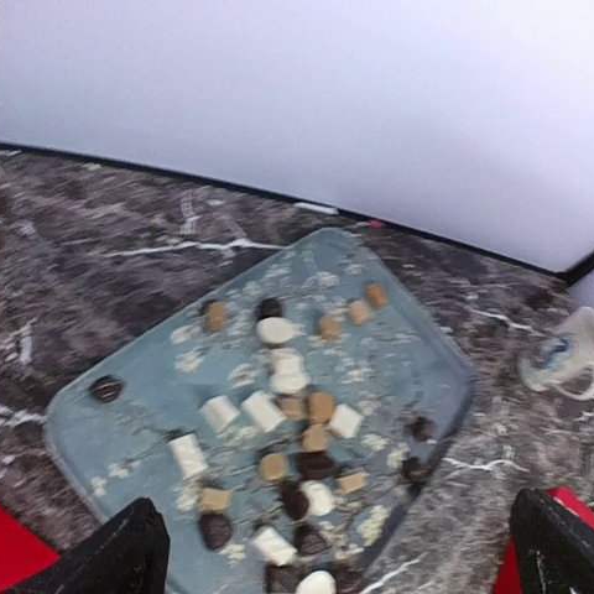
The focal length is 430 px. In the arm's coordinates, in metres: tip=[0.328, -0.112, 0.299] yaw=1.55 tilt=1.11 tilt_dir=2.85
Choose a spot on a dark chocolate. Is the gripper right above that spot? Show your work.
Dark chocolate: pixel (318, 467)
Going straight down, the gripper lands at: (175, 543)
Offset right in the picture ≈ 0.119 m
Offset up in the picture ≈ 0.080 m
Picture right, in the arm's axes = (cos(yaw), sin(yaw)) = (cos(1.55), sin(1.55)) = (0.021, 1.000)
Picture up, in the arm's axes = (-sin(yaw), cos(yaw)) = (-1.000, 0.021)
Move = offset right · picture right + offset up · picture up = 0.119 · (0.021, 1.000) + 0.080 · (-1.000, 0.021) = (-0.078, 0.121) m
Target = tip + move = (0.328, -0.112) + (-0.078, 0.121) = (0.250, 0.009) m
Length of the move = √((-0.078)² + 0.121²) = 0.144 m
Lined up (within 0.02 m)? 0.144 ≥ 0.02, so no
